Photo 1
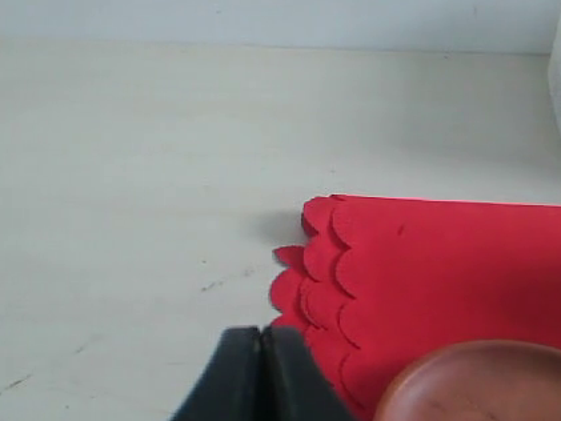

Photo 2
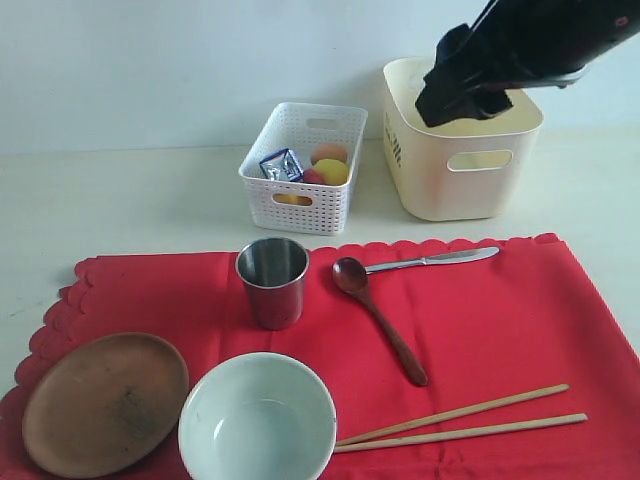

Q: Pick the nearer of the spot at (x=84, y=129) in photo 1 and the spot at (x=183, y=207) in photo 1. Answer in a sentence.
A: Between the spot at (x=84, y=129) in photo 1 and the spot at (x=183, y=207) in photo 1, the one closer to the camera is the spot at (x=183, y=207) in photo 1.
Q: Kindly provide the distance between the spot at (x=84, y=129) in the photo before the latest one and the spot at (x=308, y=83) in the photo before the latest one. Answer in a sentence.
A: The distance of the spot at (x=84, y=129) in the photo before the latest one from the spot at (x=308, y=83) in the photo before the latest one is about 19.9cm.
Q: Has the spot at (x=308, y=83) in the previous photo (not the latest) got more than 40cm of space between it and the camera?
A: Yes.
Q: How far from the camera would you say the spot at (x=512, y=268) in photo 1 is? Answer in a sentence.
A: Relative to the camera, the spot at (x=512, y=268) in photo 1 sits at a depth of 38.9cm.
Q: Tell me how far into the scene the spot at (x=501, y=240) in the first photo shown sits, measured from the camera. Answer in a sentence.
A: Measured from the camera, the spot at (x=501, y=240) in the first photo shown is 40.9cm away.
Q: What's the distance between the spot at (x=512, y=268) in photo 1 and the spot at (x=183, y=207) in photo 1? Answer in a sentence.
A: The estimated distance from the spot at (x=183, y=207) in photo 1 to the spot at (x=512, y=268) in photo 1 is 20.5cm.
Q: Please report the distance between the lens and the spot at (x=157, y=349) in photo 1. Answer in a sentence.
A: From the lens, the spot at (x=157, y=349) in photo 1 is about 33.0cm away.
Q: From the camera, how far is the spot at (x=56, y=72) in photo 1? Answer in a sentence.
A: The spot at (x=56, y=72) in photo 1 appears at a camera distance of 56.8cm.
